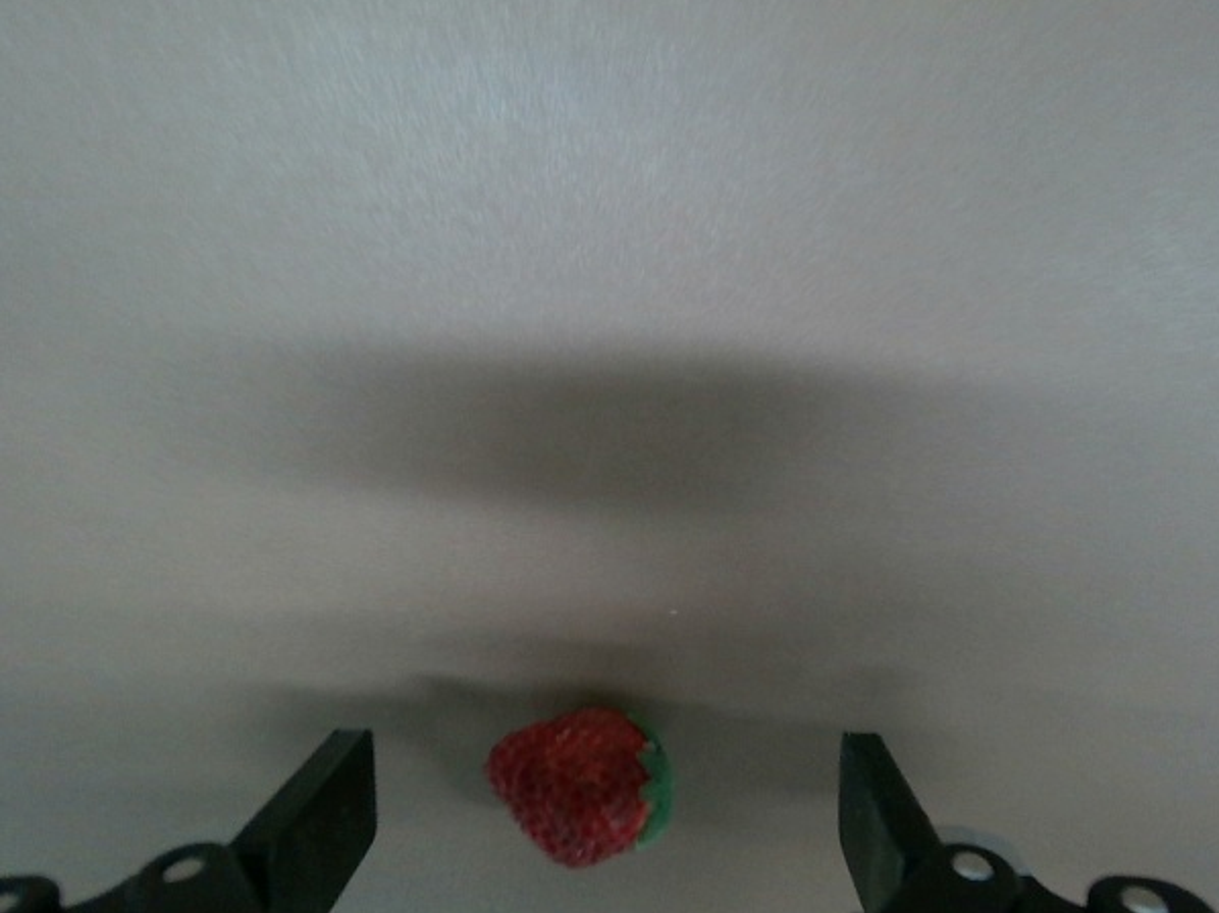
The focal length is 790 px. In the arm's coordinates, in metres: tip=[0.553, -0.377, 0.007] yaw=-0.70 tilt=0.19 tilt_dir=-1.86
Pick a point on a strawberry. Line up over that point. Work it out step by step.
Strawberry: pixel (581, 777)
Going straight down, the gripper lands at: (609, 749)
Error right in the picture ≈ -0.005 m
Error up in the picture ≈ 0.001 m
Picture right, in the arm's axes = (cos(yaw), sin(yaw)) = (cos(-0.70), sin(-0.70)) = (0.765, -0.644)
Picture up, in the arm's axes = (-sin(yaw), cos(yaw)) = (0.644, 0.765)
Move = error right × picture right + error up × picture up = -0.005 × (0.765, -0.644) + 0.001 × (0.644, 0.765) = (-0.003, 0.004) m
New position = tip + move = (0.553, -0.377) + (-0.003, 0.004) = (0.550, -0.373) m
Length of the move = √((-0.003)² + 0.004²) = 0.005 m
Lined up before the move (within 0.02 m)? 0.005 < 0.02, so yes
